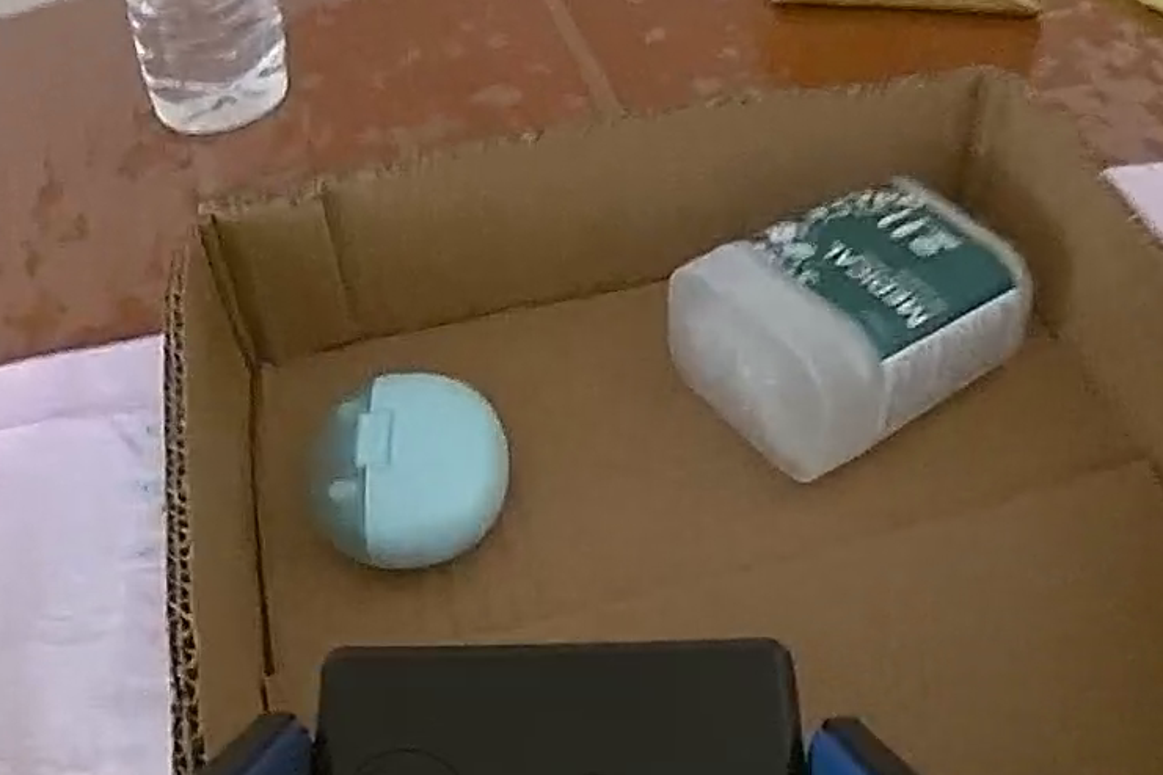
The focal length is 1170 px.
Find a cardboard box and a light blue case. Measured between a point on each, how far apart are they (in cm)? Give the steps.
Cardboard box: pixel (1111, 579), depth: about 28.0 cm
Light blue case: pixel (405, 451), depth: about 29.0 cm
Offset in the image plane: about 18.5 cm
Depth offset = 29.0 - 28.0 = 1.0 cm
Straight-line distance = sqrt(offset in the image plane^2 + depth offset^2) = sqrt(18.5^2 + 1.0^2) = 18.5 cm
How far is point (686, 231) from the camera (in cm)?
35.1
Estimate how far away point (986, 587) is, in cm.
28.4
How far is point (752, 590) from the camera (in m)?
0.288
